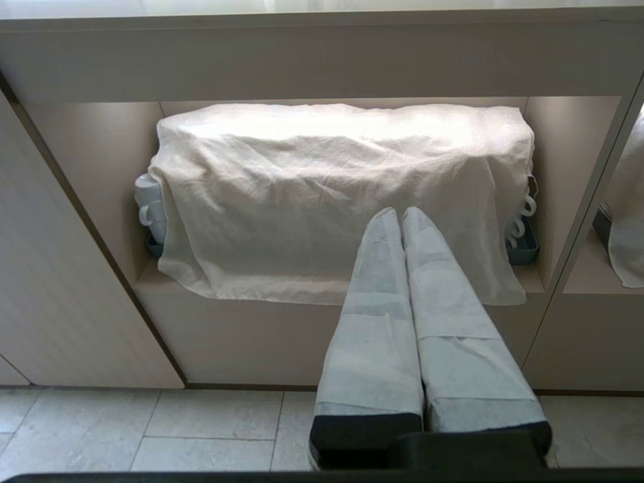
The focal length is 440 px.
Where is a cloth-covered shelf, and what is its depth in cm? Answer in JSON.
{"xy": [343, 201], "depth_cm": 81.8}
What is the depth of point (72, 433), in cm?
107.8
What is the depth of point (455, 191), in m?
0.789
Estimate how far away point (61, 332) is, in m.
0.957
